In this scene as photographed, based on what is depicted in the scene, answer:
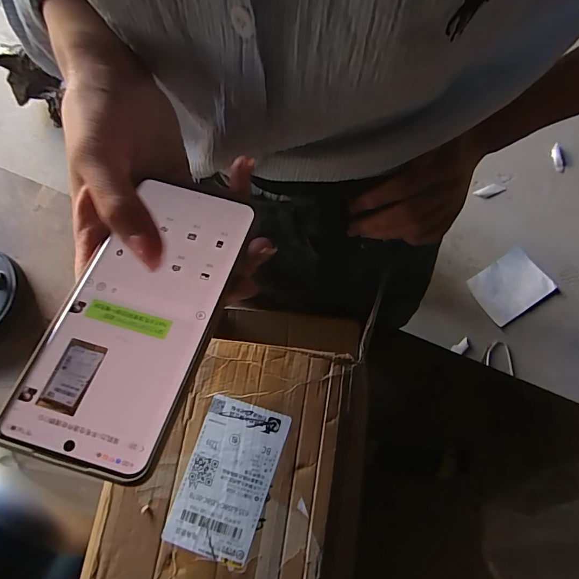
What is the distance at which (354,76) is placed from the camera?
0.709 ft

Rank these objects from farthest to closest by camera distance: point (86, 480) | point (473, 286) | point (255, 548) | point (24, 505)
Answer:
point (473, 286) > point (86, 480) > point (24, 505) > point (255, 548)

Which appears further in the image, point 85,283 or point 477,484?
point 477,484

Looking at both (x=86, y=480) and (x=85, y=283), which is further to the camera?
(x=86, y=480)

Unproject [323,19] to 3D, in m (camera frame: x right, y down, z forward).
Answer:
(0.018, -0.120, 0.198)

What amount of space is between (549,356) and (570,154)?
34.03 inches

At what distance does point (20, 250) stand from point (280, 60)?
0.651 metres

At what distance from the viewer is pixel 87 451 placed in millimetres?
167

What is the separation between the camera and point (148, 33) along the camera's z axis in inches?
9.45

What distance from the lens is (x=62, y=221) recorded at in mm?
719

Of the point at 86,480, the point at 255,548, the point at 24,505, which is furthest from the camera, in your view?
the point at 86,480

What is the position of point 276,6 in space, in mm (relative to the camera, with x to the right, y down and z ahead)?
(-4, -126, 200)

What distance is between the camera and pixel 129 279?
8.24 inches

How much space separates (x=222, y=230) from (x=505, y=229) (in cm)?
158.3

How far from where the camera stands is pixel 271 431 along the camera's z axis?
0.327 metres

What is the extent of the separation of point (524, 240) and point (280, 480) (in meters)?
1.551

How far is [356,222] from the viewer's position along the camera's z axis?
0.364 meters

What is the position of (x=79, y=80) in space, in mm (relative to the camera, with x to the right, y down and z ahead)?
(-104, -102, 224)

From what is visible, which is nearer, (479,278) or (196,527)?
(196,527)

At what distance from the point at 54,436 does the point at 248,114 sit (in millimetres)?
198

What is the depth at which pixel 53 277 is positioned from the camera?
67.6cm

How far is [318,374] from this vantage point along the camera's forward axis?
1.138 ft

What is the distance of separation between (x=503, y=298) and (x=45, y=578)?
140.6 centimetres
